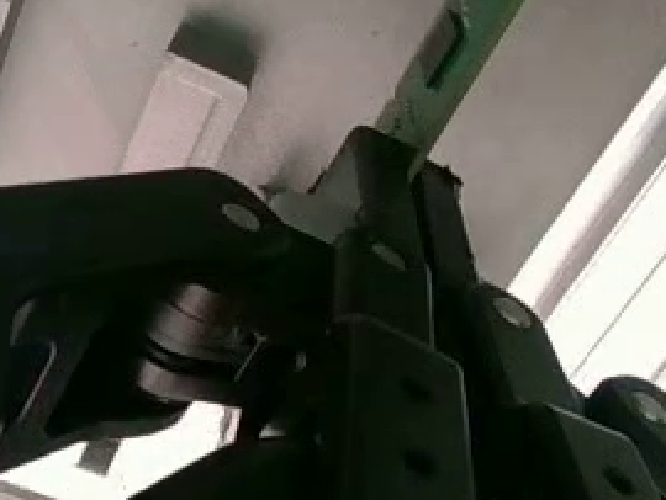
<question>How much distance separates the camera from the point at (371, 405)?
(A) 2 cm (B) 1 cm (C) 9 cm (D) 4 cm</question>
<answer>(C)</answer>
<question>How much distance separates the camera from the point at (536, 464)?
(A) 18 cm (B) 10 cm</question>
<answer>(B)</answer>
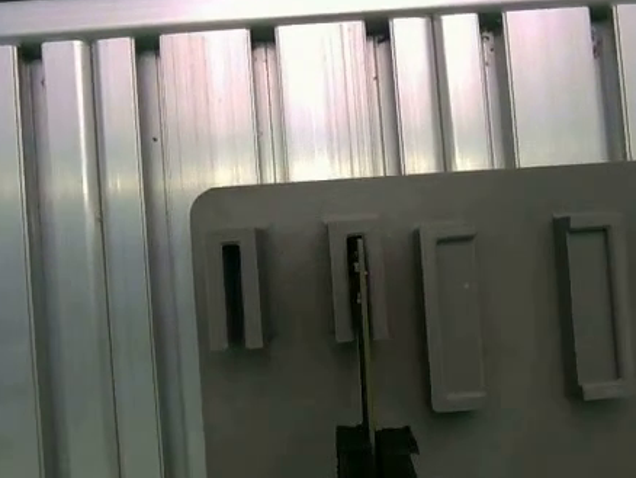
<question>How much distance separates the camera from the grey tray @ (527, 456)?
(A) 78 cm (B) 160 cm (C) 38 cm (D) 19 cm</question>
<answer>(D)</answer>
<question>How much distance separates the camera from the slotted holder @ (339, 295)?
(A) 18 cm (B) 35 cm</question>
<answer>(A)</answer>
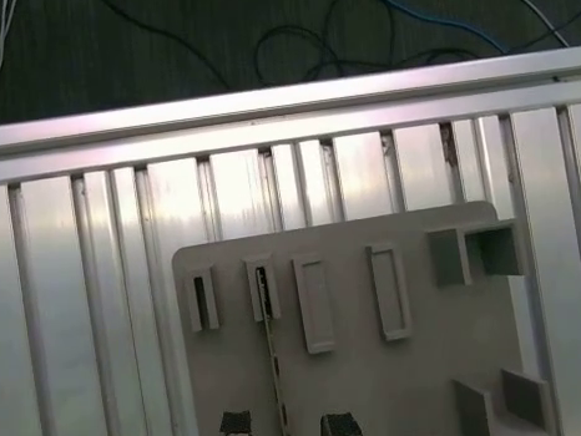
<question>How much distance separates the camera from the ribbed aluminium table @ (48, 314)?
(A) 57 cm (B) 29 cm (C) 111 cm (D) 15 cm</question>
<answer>(B)</answer>
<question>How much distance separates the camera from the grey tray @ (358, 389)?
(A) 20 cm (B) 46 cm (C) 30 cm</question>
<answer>(C)</answer>
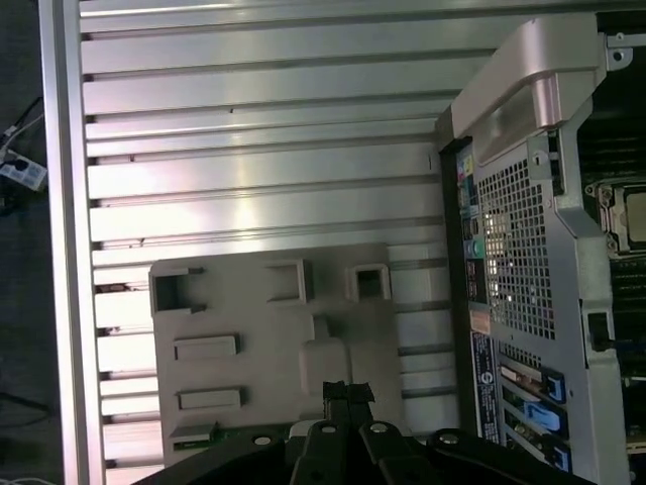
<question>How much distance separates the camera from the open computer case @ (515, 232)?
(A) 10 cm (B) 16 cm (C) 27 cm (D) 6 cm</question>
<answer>(C)</answer>
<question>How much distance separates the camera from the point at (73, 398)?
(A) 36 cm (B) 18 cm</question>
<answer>(A)</answer>
